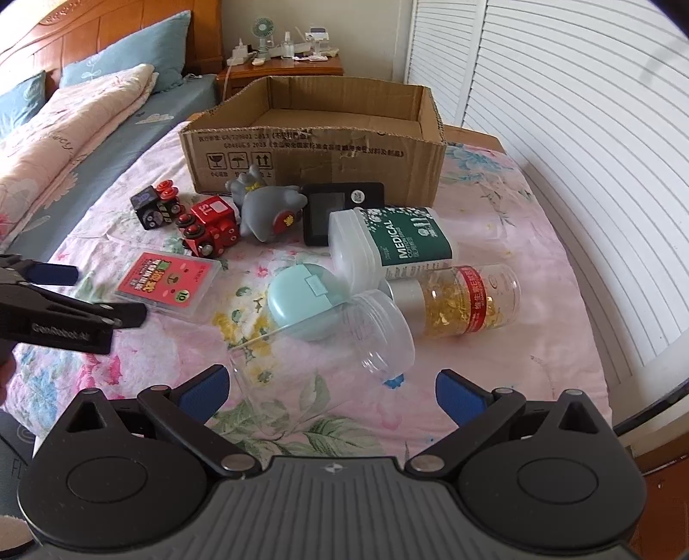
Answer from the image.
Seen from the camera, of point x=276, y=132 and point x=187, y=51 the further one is point x=187, y=51.
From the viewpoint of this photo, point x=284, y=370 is 19.8 cm away.
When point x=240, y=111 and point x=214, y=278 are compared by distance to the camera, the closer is point x=214, y=278.
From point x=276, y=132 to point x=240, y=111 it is 17.1 cm.
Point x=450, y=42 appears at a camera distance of 73.1 cm.
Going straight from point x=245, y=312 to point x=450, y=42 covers 106.0 cm.
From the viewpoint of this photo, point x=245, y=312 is 22.5 cm away.
